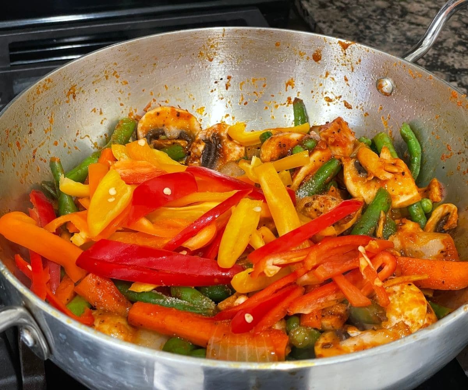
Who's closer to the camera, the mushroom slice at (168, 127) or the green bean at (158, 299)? The green bean.
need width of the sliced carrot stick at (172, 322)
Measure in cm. Approximately 1.5 cm.
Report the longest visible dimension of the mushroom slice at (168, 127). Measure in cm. Approximately 4.8 cm.
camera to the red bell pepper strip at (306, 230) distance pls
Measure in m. Approximately 0.423 m.
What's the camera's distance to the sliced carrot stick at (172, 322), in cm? Approximately 40.5 cm.
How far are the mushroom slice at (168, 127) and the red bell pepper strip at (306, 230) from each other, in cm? Approximately 17.0 cm.
